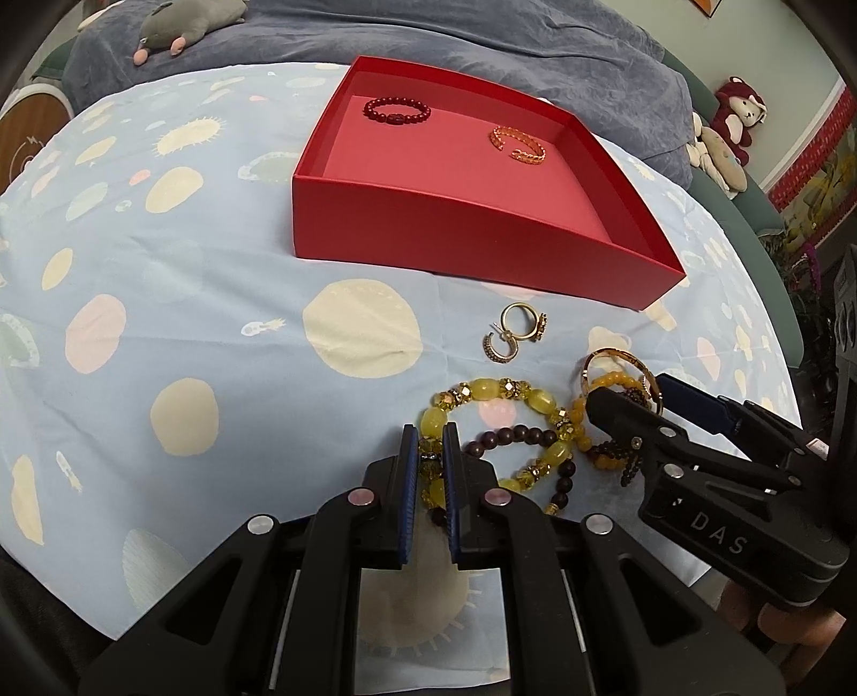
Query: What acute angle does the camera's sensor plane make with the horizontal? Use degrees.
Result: 30°
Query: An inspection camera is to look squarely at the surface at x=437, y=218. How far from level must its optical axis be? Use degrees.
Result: 0°
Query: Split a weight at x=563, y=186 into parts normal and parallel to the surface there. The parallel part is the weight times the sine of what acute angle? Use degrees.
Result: 1°
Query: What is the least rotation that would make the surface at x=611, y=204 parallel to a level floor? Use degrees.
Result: 88°
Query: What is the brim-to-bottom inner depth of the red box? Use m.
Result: 0.048 m
